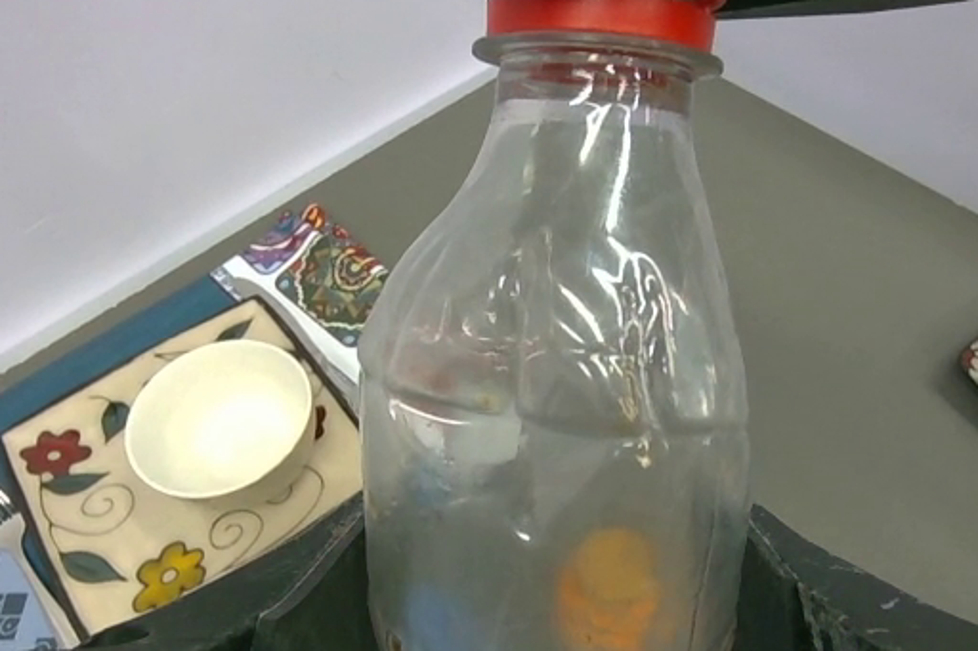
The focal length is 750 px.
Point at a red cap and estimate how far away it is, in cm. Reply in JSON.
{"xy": [629, 12], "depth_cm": 8.4}
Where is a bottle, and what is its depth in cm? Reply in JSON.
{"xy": [552, 388], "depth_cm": 8.3}
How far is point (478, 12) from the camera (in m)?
0.749
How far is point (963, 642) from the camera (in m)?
0.070
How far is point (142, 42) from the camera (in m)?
0.549
